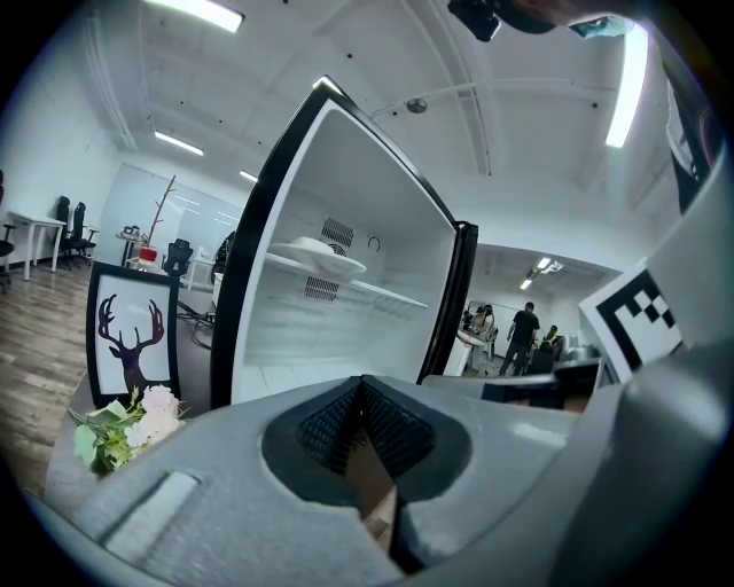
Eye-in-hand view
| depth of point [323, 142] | 20cm |
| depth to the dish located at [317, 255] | 19cm |
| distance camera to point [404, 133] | 205cm |
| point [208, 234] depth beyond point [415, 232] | 252cm |
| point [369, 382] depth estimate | 10cm |
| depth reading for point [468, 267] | 38cm |
